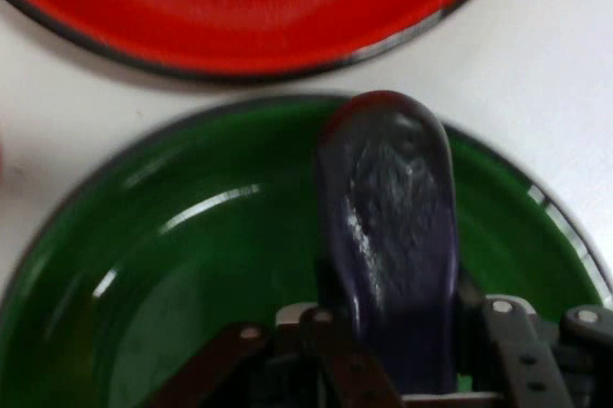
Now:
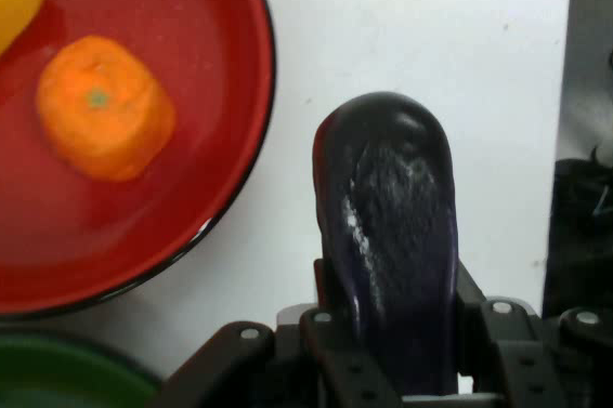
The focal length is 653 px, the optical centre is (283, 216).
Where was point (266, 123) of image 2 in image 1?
out of view
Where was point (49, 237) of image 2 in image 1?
out of view
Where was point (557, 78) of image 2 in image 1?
out of view
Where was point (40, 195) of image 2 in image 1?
out of view
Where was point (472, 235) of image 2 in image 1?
out of view
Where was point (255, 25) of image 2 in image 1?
out of view
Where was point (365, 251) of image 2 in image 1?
moved
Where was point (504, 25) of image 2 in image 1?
out of view
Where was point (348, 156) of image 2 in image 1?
moved
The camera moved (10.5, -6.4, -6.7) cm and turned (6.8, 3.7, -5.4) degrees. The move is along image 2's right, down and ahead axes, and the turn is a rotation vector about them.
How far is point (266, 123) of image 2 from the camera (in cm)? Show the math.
Match in image 1: out of view, so can't triangulate
Depth by eye: about 30.4 cm
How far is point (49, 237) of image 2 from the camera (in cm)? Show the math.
Match in image 1: out of view, so can't triangulate
Depth by eye: about 30.9 cm
